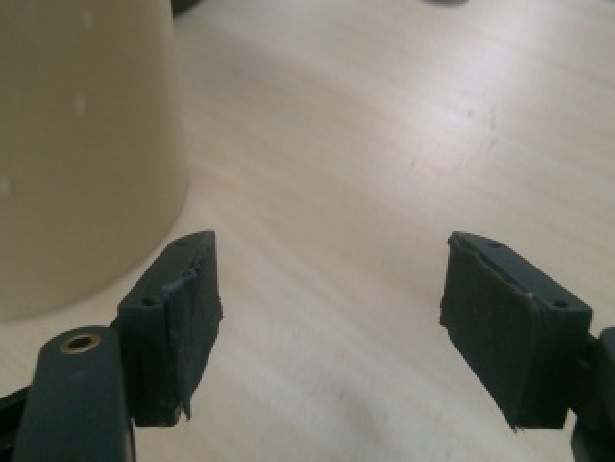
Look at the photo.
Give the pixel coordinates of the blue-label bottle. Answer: blue-label bottle not visible
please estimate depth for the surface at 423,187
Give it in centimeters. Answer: 21.0
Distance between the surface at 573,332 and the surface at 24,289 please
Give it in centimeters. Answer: 16.2
